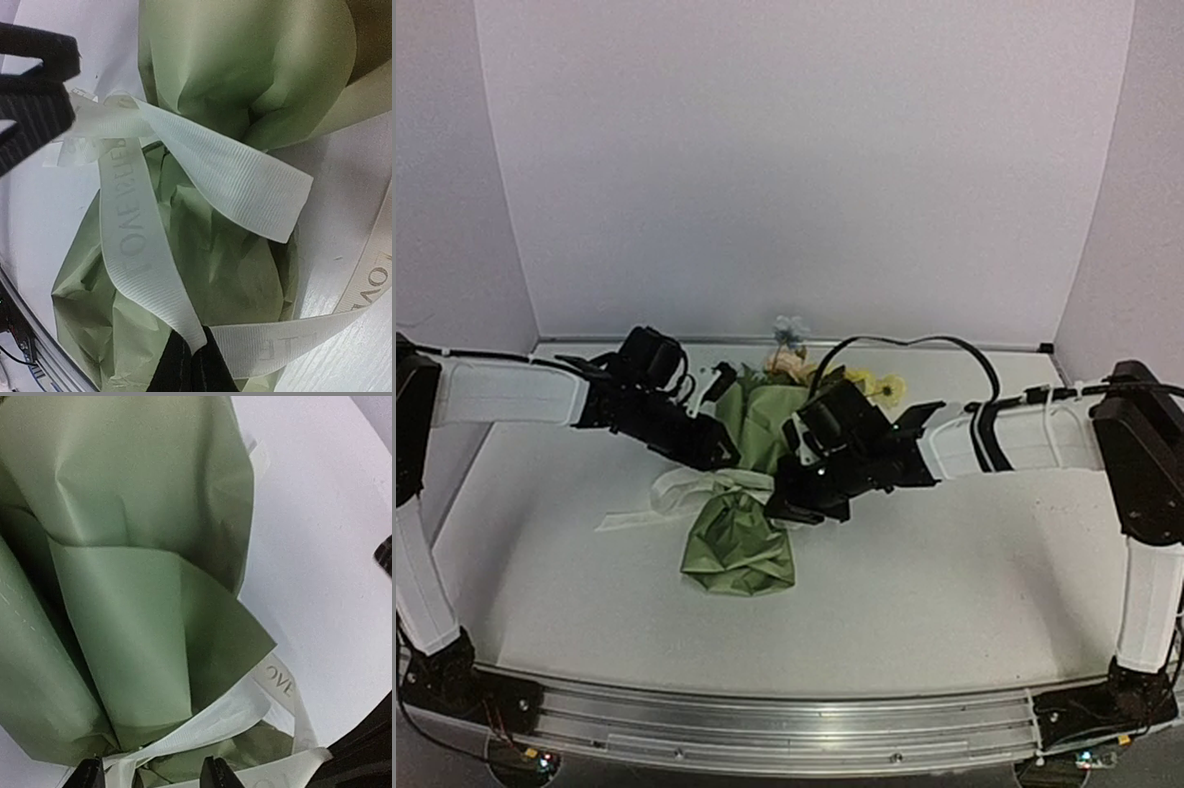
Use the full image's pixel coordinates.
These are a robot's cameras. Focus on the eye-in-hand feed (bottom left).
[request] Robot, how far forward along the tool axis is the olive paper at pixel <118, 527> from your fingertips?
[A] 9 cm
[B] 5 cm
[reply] B
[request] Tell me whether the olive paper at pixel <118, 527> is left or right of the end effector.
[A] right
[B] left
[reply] B
